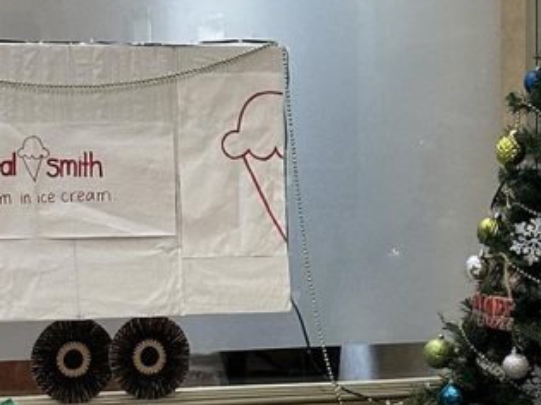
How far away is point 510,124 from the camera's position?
3.82 meters

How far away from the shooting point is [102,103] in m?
3.46

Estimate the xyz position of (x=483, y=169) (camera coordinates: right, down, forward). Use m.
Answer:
(0.53, -0.08, 3.80)

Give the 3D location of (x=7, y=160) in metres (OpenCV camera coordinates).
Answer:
(-0.60, -0.10, 3.38)

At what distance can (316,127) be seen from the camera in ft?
12.0

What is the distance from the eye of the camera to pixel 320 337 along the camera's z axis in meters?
3.65

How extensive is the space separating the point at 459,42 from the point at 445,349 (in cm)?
79

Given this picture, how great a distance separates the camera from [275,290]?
3.58 metres

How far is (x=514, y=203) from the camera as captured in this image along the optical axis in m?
3.51

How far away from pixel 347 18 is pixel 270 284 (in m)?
0.68

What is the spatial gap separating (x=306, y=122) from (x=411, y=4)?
405 millimetres

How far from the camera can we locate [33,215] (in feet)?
11.1

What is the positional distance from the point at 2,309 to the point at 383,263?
96 cm

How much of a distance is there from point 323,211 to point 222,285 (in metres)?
0.33

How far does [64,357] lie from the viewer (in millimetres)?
3405

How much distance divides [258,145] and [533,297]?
0.73 meters

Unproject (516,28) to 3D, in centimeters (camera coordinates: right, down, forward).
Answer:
(62, -44, 382)

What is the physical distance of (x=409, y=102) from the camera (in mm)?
3737
